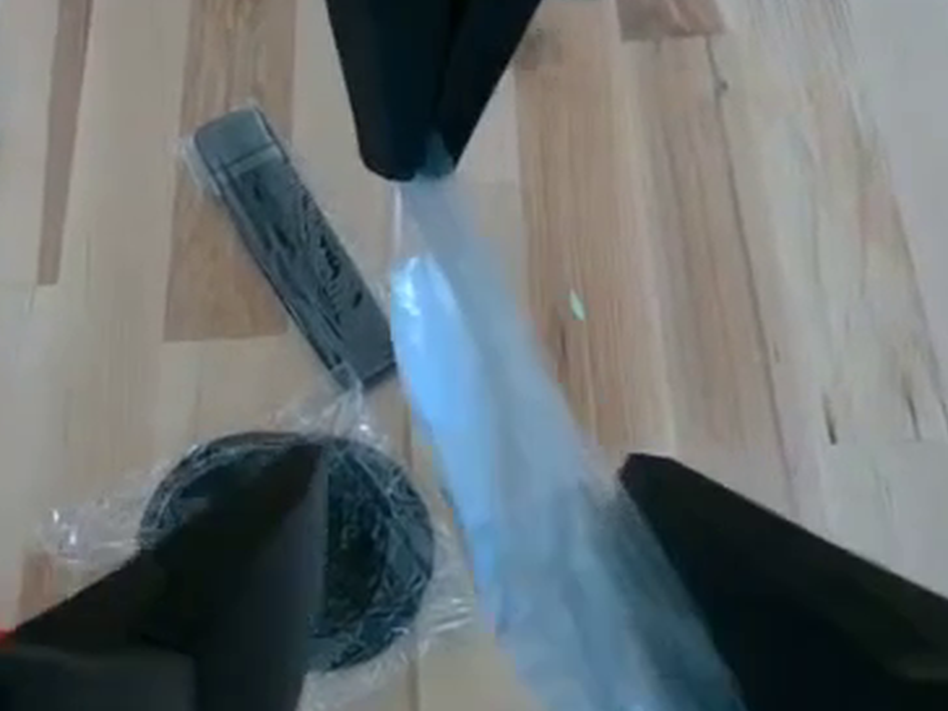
the packet near (472,410) up/down from approach axis (gripper frame) (inches; count down as positive): -0.4
the packet near (472,410) camera depth (inches): 4.1
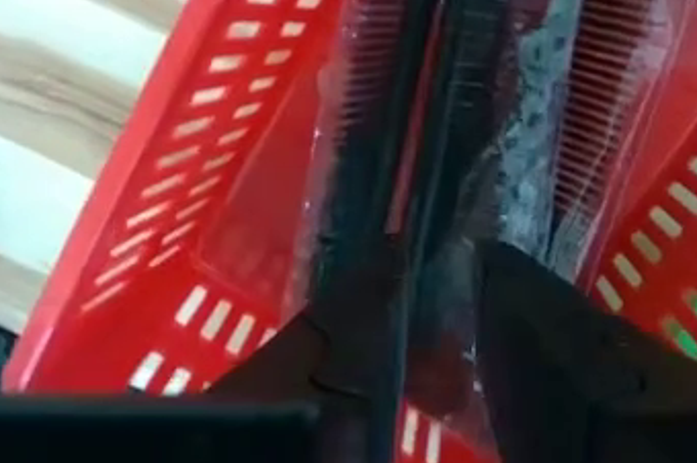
the slim black comb near (413,5) up/down from approach axis (gripper frame) (inches; use signs: + is down): -1.4
the red tray near (191,246) camera depth (inches): 6.7
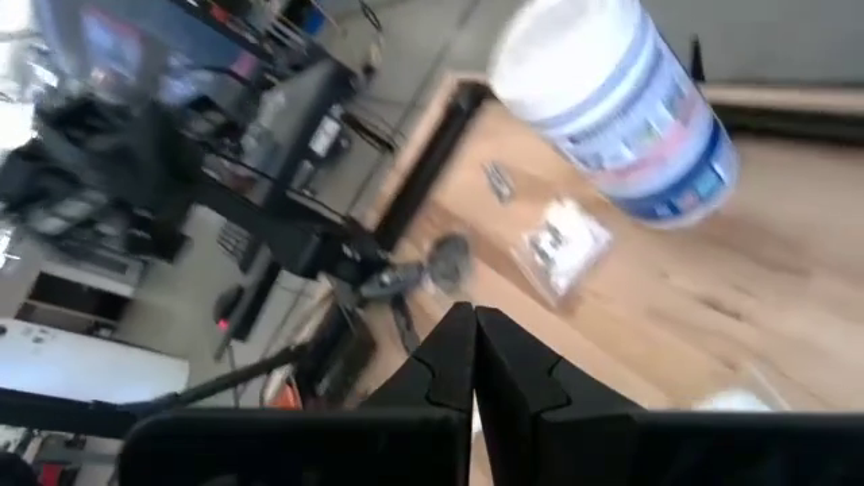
the blue label up/down from approach axis (gripper frame) (inches; count down as positive): -1.5
the blue label camera depth (inches): 11.3
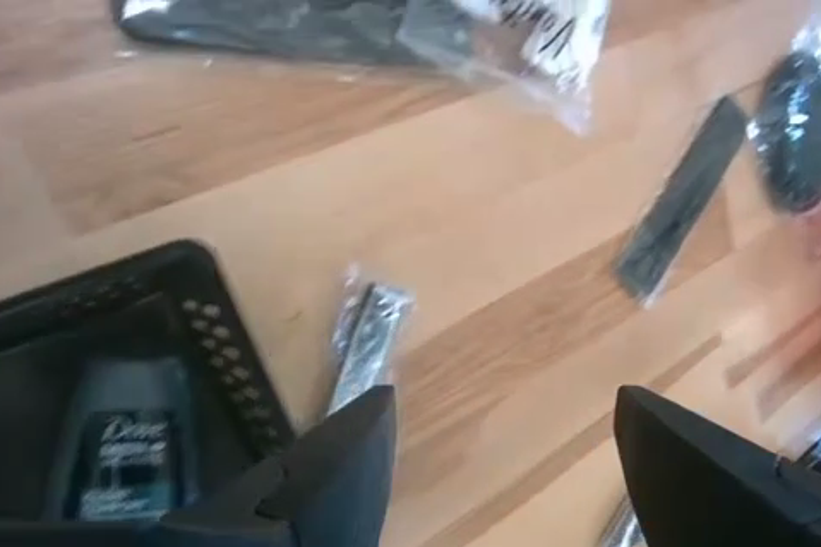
the small silvery tube near (367,335) camera depth (inches): 8.8
